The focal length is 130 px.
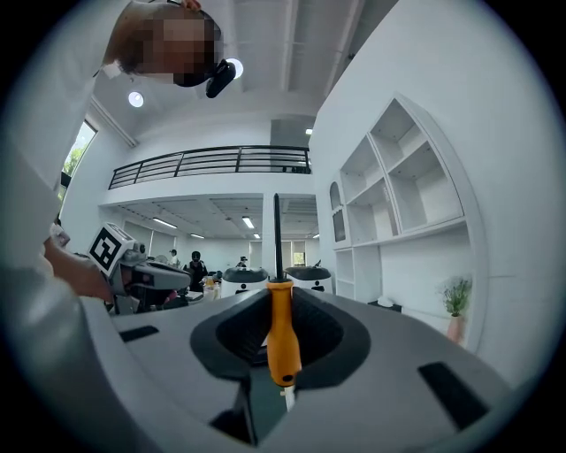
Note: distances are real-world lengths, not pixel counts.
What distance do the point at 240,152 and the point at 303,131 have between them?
6.638 ft

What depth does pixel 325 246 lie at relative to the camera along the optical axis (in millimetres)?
1854

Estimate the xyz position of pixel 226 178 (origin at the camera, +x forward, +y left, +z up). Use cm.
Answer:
(226.0, 103.5, 84.3)

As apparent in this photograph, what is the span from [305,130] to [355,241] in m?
3.727

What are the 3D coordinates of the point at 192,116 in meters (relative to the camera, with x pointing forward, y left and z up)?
(2.569, 2.449, 2.908)

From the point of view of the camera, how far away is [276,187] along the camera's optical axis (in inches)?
91.29

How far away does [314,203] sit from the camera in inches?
125.48

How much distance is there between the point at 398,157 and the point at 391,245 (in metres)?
0.559

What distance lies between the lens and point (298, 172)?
264.8 cm

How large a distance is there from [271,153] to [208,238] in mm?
4749

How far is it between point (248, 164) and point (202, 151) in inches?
48.06

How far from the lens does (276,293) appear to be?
4.04 inches

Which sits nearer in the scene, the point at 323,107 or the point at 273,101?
the point at 323,107

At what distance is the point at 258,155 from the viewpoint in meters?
2.670

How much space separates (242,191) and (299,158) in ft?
4.869

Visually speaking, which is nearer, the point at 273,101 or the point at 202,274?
the point at 202,274

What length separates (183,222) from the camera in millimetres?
4280

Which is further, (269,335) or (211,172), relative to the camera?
(211,172)

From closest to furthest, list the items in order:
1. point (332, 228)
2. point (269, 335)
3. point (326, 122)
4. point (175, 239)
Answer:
1. point (269, 335)
2. point (332, 228)
3. point (326, 122)
4. point (175, 239)

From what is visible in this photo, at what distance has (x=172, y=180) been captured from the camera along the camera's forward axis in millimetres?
2152

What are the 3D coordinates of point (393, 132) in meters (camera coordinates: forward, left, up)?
(0.561, -0.653, 0.548)

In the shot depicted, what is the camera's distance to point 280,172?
2396mm

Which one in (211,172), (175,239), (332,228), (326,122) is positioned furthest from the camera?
(175,239)
